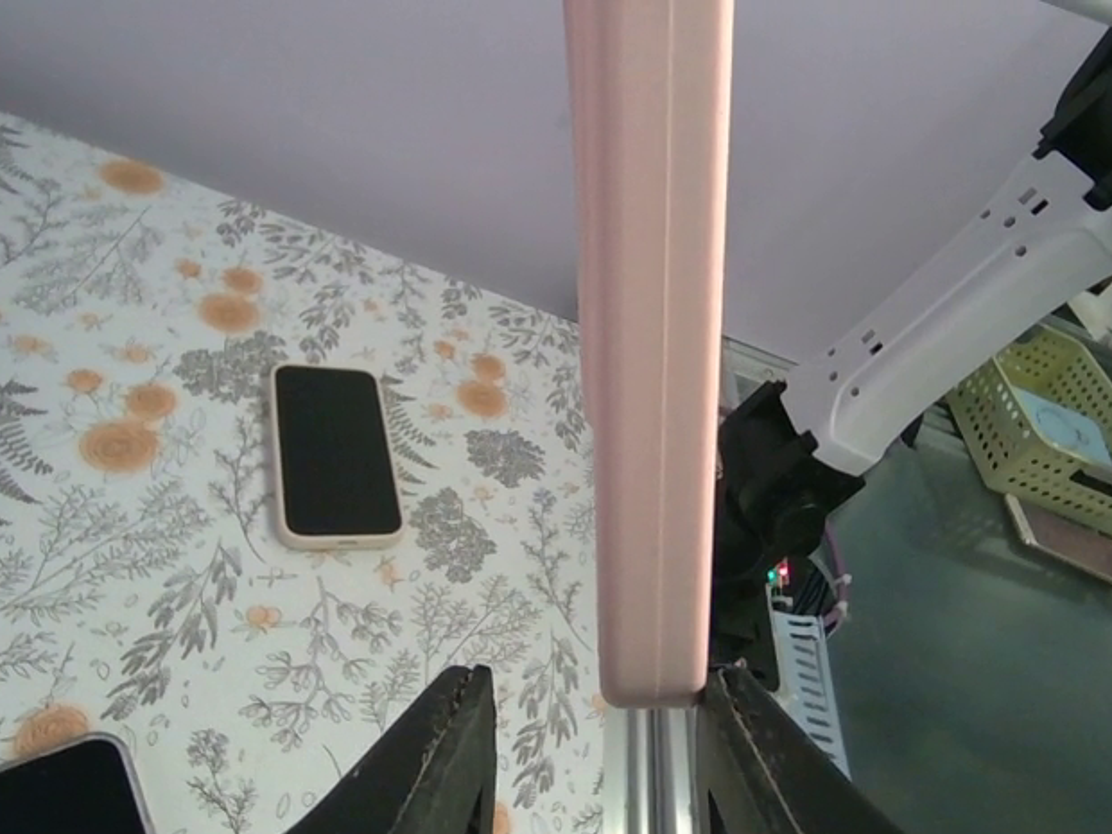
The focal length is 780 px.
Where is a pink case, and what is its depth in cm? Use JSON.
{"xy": [650, 45], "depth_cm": 6.2}
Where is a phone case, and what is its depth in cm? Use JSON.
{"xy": [307, 542], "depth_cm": 45.5}
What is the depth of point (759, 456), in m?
0.49
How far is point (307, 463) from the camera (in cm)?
48.9
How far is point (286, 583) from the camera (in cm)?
44.0
